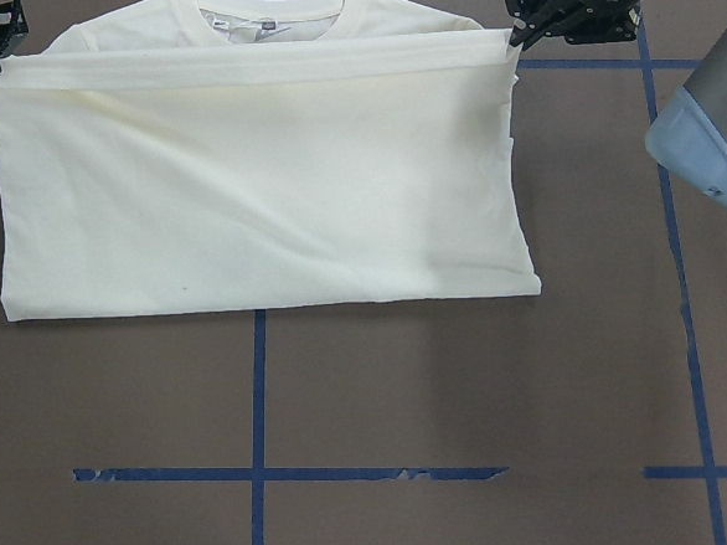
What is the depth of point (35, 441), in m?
0.76
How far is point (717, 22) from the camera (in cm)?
92.6
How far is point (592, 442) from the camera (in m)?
0.77
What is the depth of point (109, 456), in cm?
76.0
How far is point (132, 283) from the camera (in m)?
0.80
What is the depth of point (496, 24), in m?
0.92
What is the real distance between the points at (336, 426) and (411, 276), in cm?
15.1
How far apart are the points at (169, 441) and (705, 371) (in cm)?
48.9
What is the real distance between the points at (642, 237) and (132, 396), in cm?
50.3
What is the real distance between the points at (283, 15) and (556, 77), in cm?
29.0
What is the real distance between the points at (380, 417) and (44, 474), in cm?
29.9
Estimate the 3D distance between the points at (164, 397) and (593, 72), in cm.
53.9
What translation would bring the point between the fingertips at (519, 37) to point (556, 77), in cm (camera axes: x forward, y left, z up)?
11.1, -6.9, -2.4
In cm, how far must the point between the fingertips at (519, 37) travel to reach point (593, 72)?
15.8
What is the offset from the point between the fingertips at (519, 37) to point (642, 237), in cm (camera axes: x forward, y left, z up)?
4.9, -13.1, -18.5
